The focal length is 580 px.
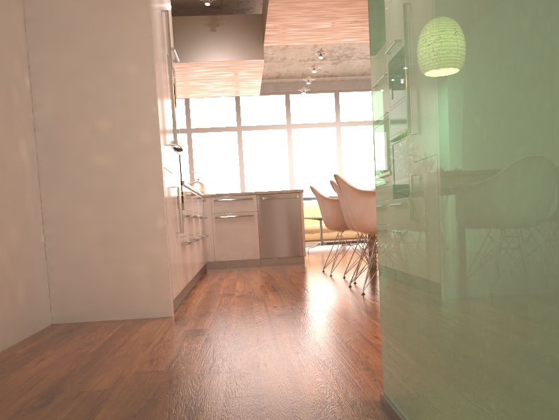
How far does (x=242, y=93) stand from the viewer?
973cm

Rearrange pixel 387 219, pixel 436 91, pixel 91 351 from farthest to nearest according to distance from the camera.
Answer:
pixel 91 351 > pixel 387 219 > pixel 436 91

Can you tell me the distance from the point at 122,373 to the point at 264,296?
2.08m

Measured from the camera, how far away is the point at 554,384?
721 mm

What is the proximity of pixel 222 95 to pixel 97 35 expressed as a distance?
6.39 meters

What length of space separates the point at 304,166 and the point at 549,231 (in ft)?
37.9

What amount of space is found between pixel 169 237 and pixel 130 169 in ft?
1.54

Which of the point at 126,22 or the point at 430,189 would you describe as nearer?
the point at 430,189

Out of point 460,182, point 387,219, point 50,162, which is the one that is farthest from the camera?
point 50,162

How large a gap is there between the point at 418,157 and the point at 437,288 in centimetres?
29

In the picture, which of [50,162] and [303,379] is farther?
[50,162]

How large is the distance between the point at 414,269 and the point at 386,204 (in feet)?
0.94

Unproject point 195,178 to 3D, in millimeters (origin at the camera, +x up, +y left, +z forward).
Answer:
(626, 1727, 12111)

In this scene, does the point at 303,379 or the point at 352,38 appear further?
the point at 352,38

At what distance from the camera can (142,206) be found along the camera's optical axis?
3513 mm

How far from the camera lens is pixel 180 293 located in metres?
4.11

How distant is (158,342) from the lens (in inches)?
108

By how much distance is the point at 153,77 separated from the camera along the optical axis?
3.53m

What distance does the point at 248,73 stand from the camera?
851 cm

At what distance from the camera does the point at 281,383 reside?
1.93 m

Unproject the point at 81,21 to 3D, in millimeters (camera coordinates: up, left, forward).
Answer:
(1078, 1140, 3516)

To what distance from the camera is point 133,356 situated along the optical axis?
2.46 meters

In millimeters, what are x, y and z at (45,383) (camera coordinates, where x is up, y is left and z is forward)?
(-633, 860, 2099)
